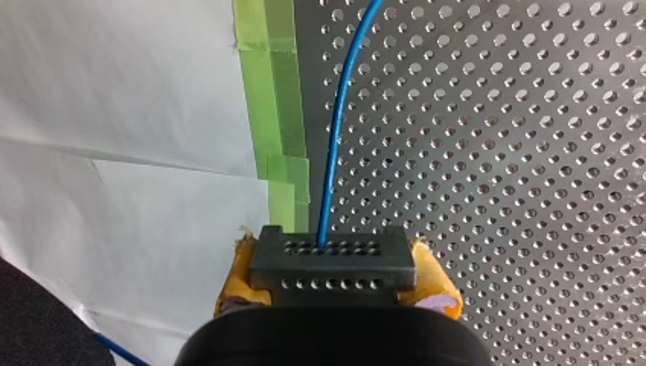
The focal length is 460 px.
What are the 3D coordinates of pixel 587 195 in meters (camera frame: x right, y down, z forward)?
(0.213, 0.000, 0.375)

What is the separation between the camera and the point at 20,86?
464mm

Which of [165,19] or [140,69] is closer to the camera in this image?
[165,19]

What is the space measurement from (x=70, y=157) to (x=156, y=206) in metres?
0.102

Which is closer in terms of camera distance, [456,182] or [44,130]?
[456,182]

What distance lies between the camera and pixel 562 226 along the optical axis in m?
0.390

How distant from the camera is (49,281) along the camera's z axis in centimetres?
60.7

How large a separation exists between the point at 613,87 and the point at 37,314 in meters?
0.678

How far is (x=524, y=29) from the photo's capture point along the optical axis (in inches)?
12.86

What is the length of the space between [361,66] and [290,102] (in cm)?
6.9

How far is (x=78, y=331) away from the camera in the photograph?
2.063 ft

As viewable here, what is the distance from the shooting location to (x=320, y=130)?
1.306ft

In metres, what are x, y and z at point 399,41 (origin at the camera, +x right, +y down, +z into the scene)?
(0.057, -0.117, 0.350)

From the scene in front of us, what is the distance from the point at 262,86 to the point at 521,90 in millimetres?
207

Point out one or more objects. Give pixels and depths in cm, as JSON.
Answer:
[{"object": "perforated metal worktop", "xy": [494, 153], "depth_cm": 37.2}]

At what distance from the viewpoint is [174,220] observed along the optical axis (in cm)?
49.4

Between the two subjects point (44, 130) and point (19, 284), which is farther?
point (19, 284)

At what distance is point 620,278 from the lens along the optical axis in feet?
1.318
